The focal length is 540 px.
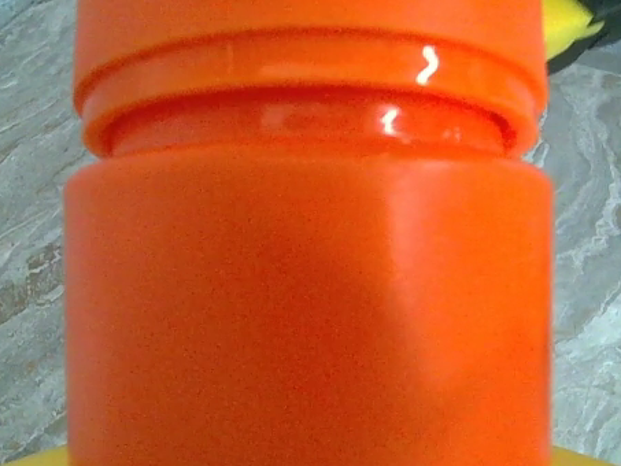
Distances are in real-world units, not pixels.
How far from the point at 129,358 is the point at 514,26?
49 mm

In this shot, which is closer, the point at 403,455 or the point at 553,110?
the point at 403,455

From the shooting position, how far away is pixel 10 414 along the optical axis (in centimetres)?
31.3

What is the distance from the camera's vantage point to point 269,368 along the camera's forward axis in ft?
0.150

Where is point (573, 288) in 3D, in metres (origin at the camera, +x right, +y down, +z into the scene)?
(0.189, 0.040, 0.385)

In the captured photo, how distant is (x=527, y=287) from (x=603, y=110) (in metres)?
0.531

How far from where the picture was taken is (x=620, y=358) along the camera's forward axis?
0.353 m

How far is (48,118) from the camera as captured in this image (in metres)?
0.465

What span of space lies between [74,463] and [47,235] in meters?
0.377

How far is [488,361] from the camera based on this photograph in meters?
0.049

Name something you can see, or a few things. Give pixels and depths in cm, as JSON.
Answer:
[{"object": "cap", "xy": [311, 6], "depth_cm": 4.6}, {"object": "orange pill bottle", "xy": [311, 362], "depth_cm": 4.6}]

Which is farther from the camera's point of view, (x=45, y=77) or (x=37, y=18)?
(x=37, y=18)

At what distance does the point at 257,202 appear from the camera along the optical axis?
0.045 metres

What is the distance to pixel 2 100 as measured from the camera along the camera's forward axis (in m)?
0.476

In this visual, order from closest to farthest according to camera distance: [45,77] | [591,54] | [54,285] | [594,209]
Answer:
1. [54,285]
2. [594,209]
3. [45,77]
4. [591,54]

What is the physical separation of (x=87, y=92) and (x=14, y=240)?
0.383m

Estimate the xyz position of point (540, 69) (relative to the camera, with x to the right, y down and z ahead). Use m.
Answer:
(0.024, -0.017, 0.057)

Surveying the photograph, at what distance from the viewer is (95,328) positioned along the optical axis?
52mm
